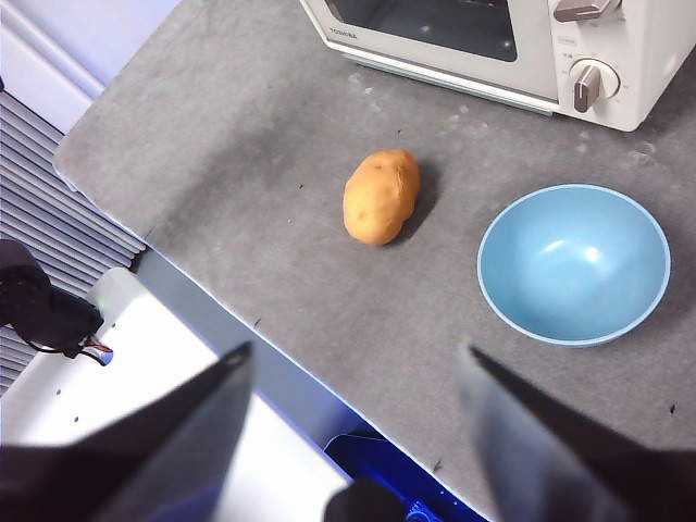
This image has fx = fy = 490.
Quick check: fingertips to the potato, along the approach axis, how far? Answer in cm. A rough figure will do. Digits only.

30

side-to-side offset of the potato from fingertips
Answer in cm. A rough figure will do. Digits only. Positive means left.

-2

